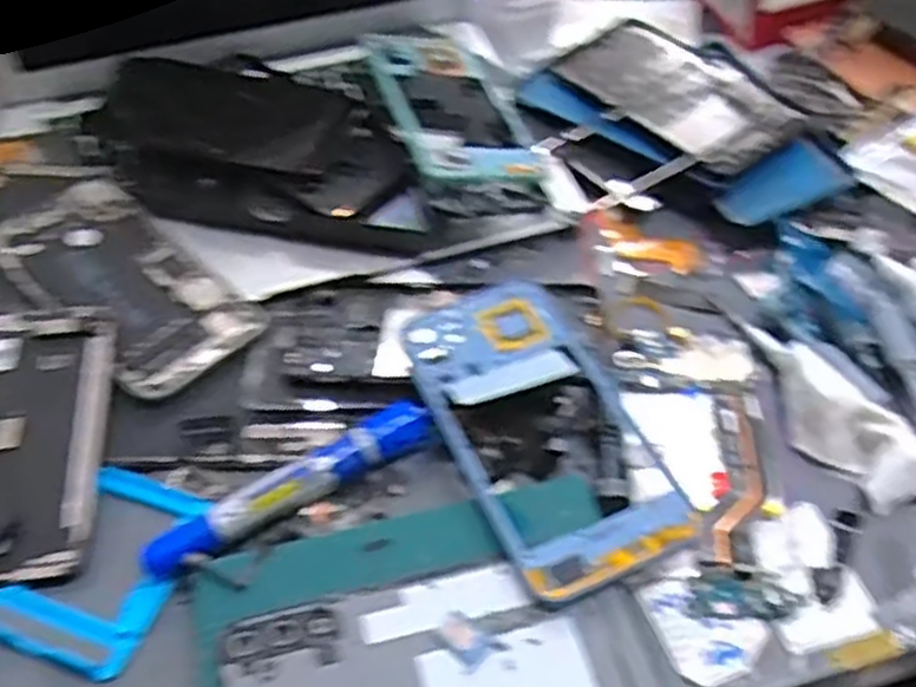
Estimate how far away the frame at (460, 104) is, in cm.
56.6
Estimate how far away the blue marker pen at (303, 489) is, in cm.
39.4
